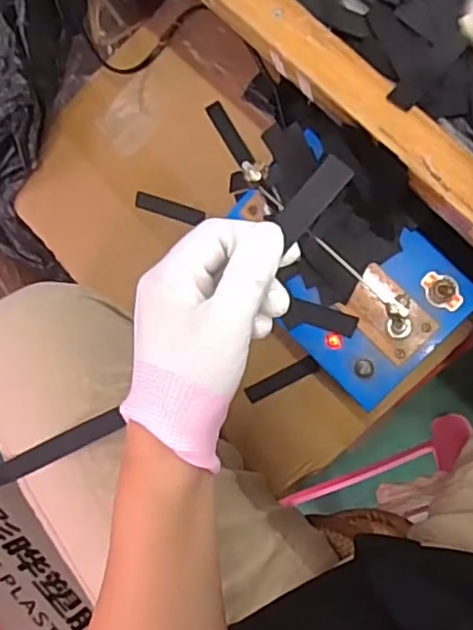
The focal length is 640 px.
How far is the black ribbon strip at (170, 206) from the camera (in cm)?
60.4
